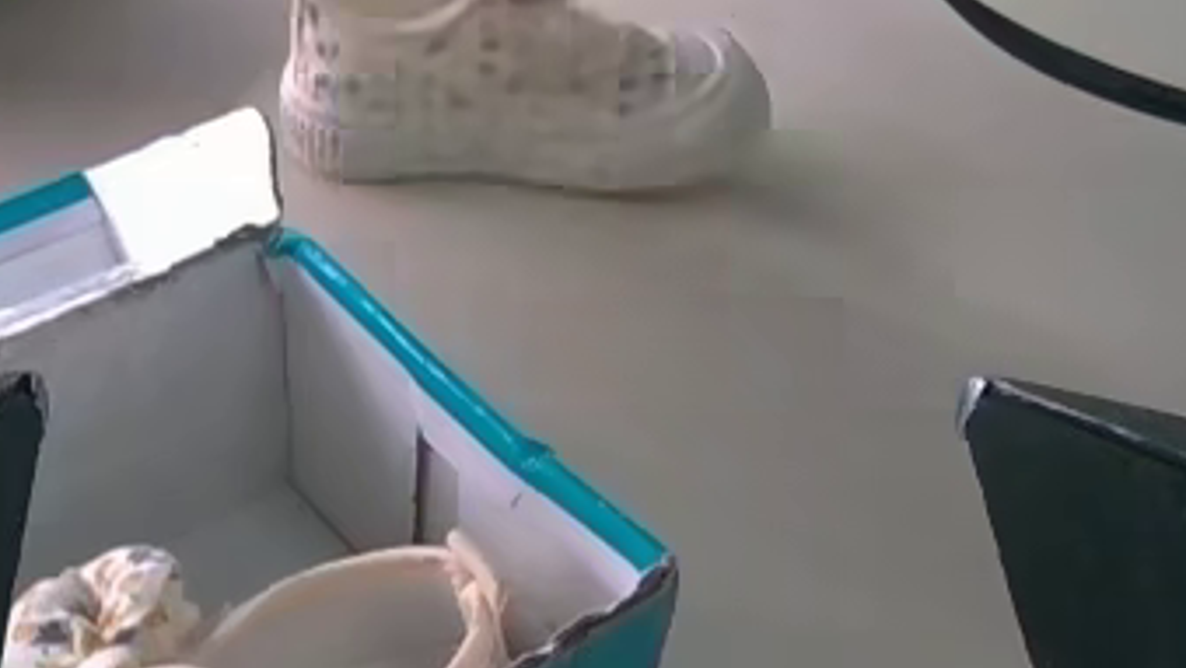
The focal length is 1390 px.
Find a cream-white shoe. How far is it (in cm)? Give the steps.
Pixel: (446, 64)
Opposite edges: (291, 33), (745, 52)
Span in pixels = √((745 − 291)² + (52 − 33)²) = 454 px
Actual span ≈ 15.3 cm
Distance from the camera = focal length × actual span / span in pixels = 1390 × 15.3 / 454 = 46.8 cm
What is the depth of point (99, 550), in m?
0.342
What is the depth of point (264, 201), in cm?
32.5
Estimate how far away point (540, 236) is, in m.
0.452
